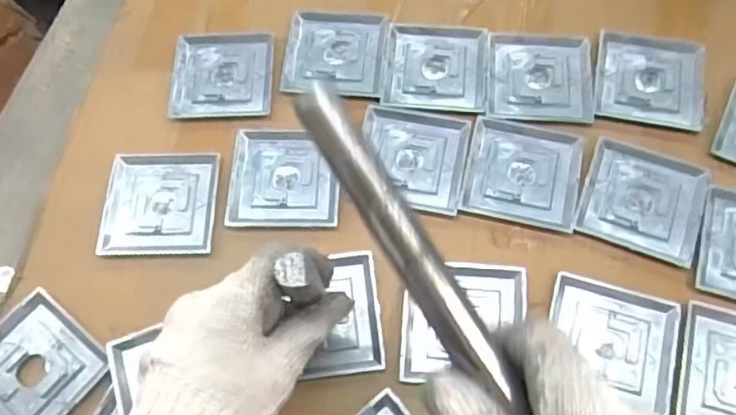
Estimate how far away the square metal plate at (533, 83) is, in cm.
54.0
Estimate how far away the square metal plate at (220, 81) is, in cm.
55.1
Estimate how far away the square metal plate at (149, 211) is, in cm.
50.0
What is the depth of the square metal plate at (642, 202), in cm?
48.7
